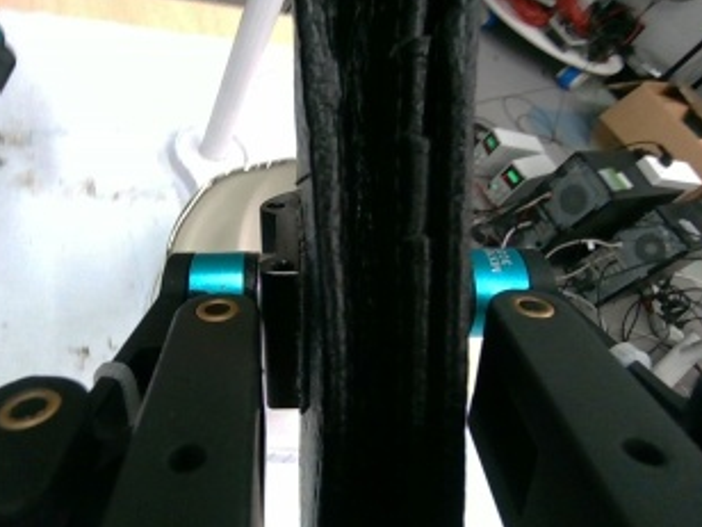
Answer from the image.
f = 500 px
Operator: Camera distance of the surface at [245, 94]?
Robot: Approx. 32.5cm
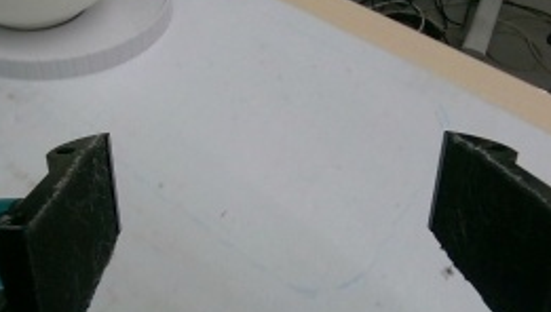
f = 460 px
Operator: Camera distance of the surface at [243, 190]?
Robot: Approx. 24.9cm
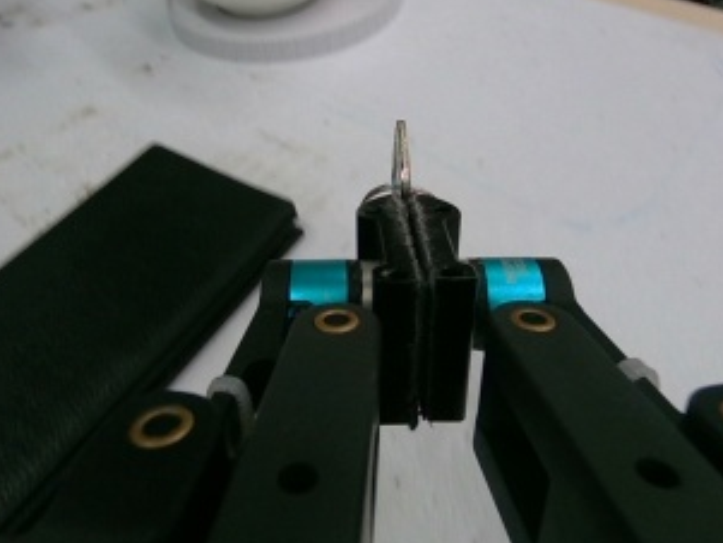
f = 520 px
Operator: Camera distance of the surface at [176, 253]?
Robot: Approx. 21.2cm
